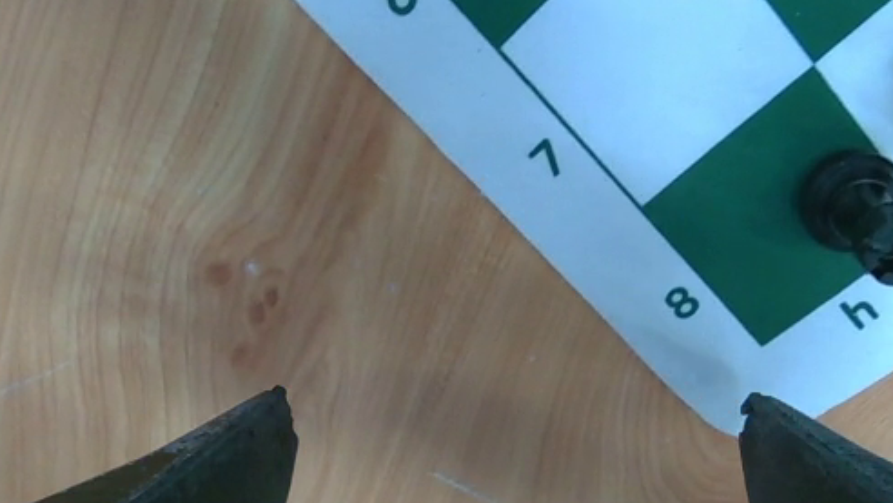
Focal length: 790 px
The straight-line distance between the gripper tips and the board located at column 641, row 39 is 0.07 meters.
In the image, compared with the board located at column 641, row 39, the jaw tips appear lower.
